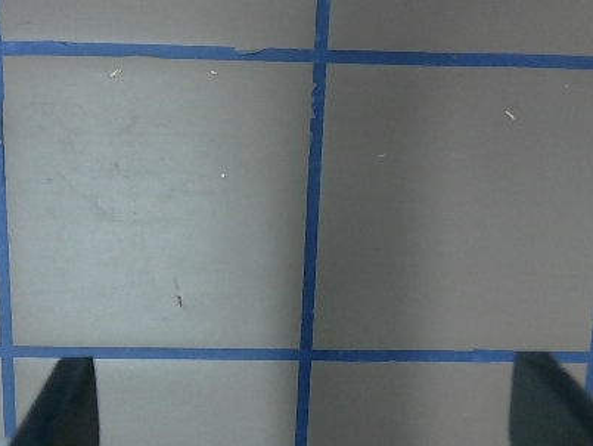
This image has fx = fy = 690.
[INFO] distance from camera to pixel x=242, y=111 (cm): 51.3
[INFO] camera range to pixel x=93, y=155 (cm): 51.0
[INFO] pixel x=193, y=400 distance from viewpoint (cm): 56.2
[INFO] lens-to-pixel x=176, y=400 distance (cm): 56.1
[INFO] sensor-to-pixel x=44, y=260 distance (cm): 52.4
[INFO] sensor-to-pixel x=98, y=197 distance (cm): 51.7
[INFO] pixel x=93, y=272 z distance from camera (cm): 53.0
